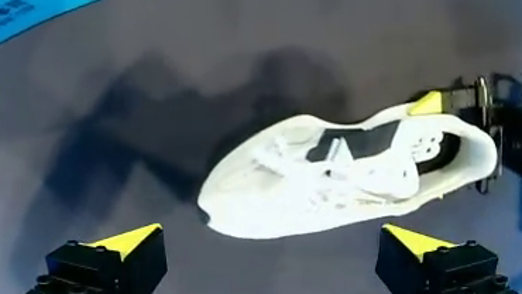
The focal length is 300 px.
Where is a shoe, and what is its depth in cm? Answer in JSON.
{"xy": [309, 174], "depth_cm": 25.4}
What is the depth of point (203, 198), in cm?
27.3
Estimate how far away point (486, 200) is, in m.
0.347
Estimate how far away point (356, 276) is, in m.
0.345
